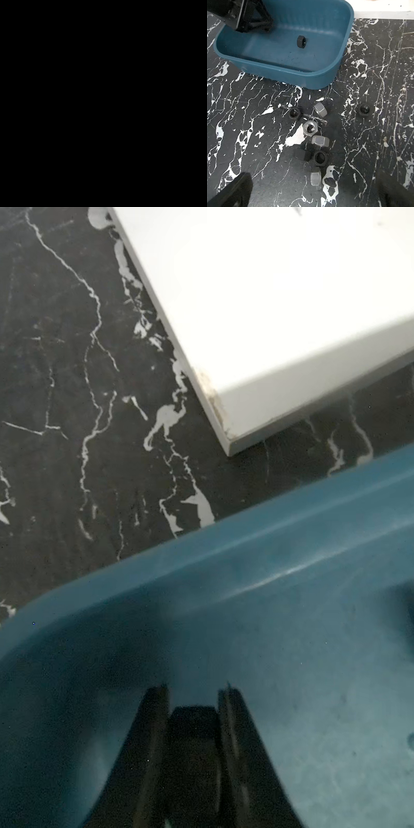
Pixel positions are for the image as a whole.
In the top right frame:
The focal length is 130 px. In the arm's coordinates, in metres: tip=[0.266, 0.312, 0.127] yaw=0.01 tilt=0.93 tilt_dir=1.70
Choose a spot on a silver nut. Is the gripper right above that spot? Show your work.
Silver nut: pixel (315, 178)
Where the gripper would land: (327, 175)
Gap right in the picture ≈ -0.014 m
Gap up in the picture ≈ -0.004 m
Picture right, in the arm's axes = (cos(yaw), sin(yaw)) = (cos(0.01), sin(0.01)) = (1.000, 0.010)
Picture up, in the arm's axes = (-sin(yaw), cos(yaw)) = (-0.010, 1.000)
Move = gap right · picture right + gap up · picture up = -0.014 · (1.000, 0.010) + (-0.004) · (-0.010, 1.000) = (-0.014, -0.004) m
Target = tip + move = (0.266, 0.312) + (-0.014, -0.004) = (0.252, 0.308) m
Length of the move = √((-0.014)² + (-0.004)²) = 0.015 m
Lined up (within 0.02 m)? 0.015 < 0.02, so yes
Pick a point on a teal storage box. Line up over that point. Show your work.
Teal storage box: pixel (286, 75)
Where the gripper would land: (327, 175)
Gap right in the picture ≈ -0.057 m
Gap up in the picture ≈ 0.132 m
Picture right, in the arm's axes = (cos(yaw), sin(yaw)) = (cos(0.01), sin(0.01)) = (1.000, 0.010)
Picture up, in the arm's axes = (-sin(yaw), cos(yaw)) = (-0.010, 1.000)
Move = gap right · picture right + gap up · picture up = -0.057 · (1.000, 0.010) + 0.132 · (-0.010, 1.000) = (-0.058, 0.131) m
Target = tip + move = (0.266, 0.312) + (-0.058, 0.131) = (0.208, 0.443) m
Length of the move = √((-0.058)² + 0.131²) = 0.143 m
Lined up to begin with (within 0.02 m)? 0.143 ≥ 0.02, so no
